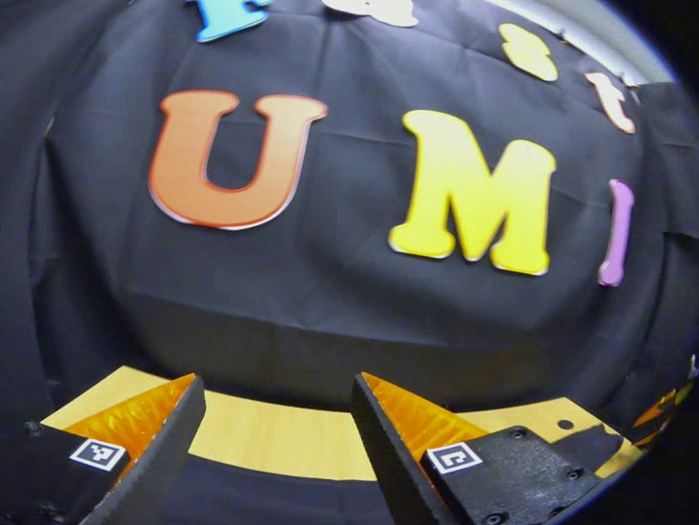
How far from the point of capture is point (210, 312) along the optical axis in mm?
430

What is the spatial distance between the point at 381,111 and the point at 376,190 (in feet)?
0.521

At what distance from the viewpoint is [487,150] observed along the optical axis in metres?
0.482

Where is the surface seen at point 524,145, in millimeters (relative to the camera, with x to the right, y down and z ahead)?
(358, -251, 492)

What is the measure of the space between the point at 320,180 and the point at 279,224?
9.7cm

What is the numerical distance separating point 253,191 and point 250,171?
3.8 cm

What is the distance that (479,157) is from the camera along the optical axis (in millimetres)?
477

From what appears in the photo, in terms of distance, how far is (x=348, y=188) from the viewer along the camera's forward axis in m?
0.448

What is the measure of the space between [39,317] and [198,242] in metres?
0.421

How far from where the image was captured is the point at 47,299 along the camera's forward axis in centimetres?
37.2

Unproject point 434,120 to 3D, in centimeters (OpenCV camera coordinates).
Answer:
(15.7, -26.9, 45.8)

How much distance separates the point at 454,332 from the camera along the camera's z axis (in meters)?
0.494

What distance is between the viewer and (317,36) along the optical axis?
42.5cm

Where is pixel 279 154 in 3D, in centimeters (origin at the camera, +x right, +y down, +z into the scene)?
(-10.0, -18.8, 42.8)

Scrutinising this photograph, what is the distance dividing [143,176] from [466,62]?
0.668 metres

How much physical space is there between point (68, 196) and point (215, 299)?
1.208 feet

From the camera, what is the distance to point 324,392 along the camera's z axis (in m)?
0.475

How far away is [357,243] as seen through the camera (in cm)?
45.4
